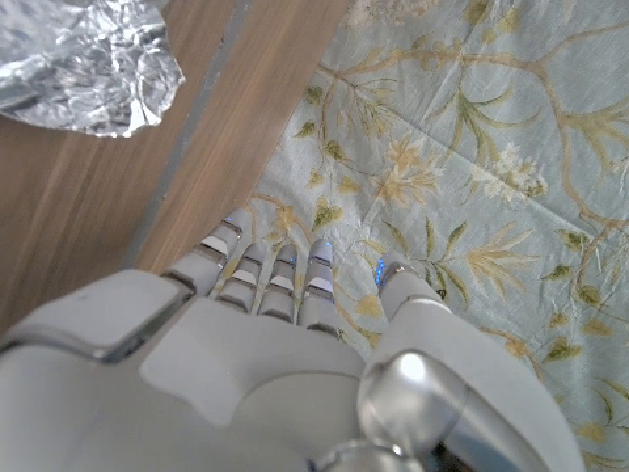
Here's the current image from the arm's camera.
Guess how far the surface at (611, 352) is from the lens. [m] 0.463 m
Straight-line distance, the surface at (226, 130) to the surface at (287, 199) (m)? 0.202 m
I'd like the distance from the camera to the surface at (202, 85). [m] 0.205 m
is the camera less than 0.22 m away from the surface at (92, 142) yes
